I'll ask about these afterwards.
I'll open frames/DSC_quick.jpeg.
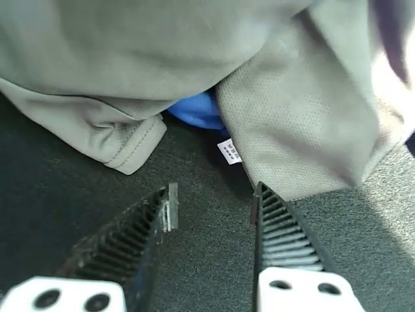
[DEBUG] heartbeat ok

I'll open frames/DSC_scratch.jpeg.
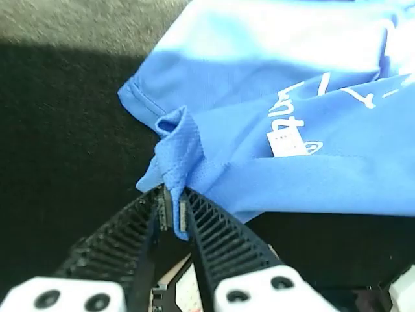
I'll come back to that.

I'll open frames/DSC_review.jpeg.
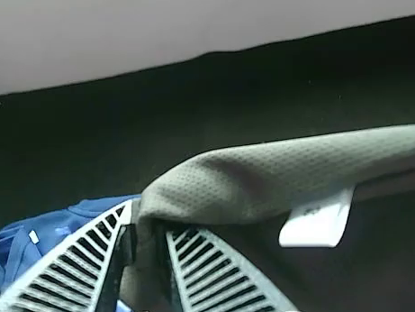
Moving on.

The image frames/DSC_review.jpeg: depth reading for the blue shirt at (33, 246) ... 0.459 m
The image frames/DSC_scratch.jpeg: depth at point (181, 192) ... 0.130 m
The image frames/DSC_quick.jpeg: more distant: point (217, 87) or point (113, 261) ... Point (217, 87)
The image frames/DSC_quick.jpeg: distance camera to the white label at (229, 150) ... 0.172 m
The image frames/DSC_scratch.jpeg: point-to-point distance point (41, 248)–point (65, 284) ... 0.238 m
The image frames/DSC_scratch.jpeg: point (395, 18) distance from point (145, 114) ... 0.193 m
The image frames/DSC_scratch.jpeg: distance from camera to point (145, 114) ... 0.223 m
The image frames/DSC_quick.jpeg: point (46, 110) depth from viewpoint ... 0.156 m
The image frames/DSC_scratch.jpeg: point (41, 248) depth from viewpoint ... 0.275 m
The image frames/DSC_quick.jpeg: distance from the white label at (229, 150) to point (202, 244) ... 0.070 m
